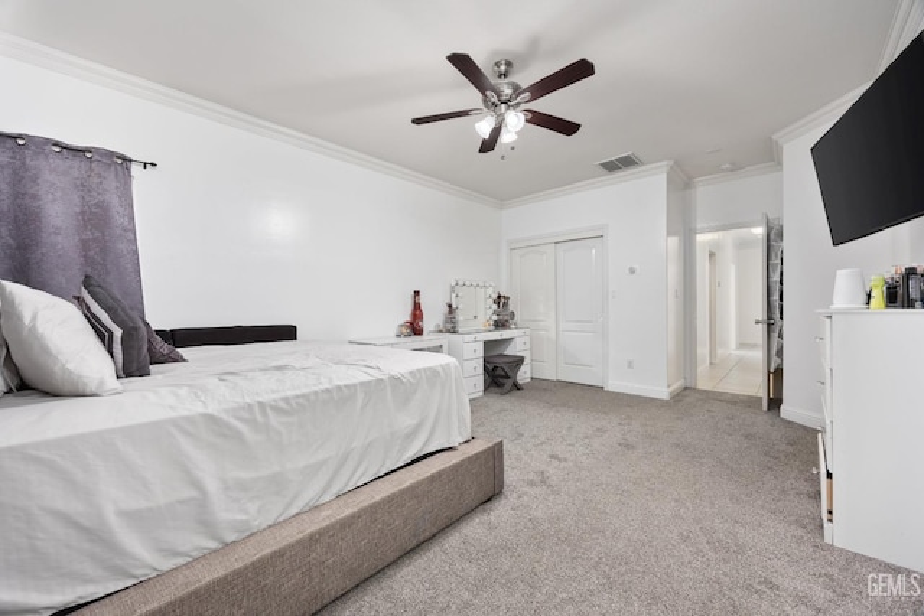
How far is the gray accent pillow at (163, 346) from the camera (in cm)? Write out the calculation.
Edges: (144, 323), (185, 361)
Physical size ≈ 29.5 cm
Apparent size = √((185 − 144)² + (361 − 323)²) = 56 px
Focal length ≈ 390 px
Distance from the camera = focal length × physical size ÷ apparent size = 390 × 29.5 ÷ 56 = 205.4 cm
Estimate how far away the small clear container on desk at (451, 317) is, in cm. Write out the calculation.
Edges: (450, 301), (450, 333)
Physical size ≈ 38.6 cm
Apparent size = 333 − 301 = 32 px
Distance from the camera = focal length × physical size ÷ apparent size = 390 × 38.6 ÷ 32 = 470.4 cm
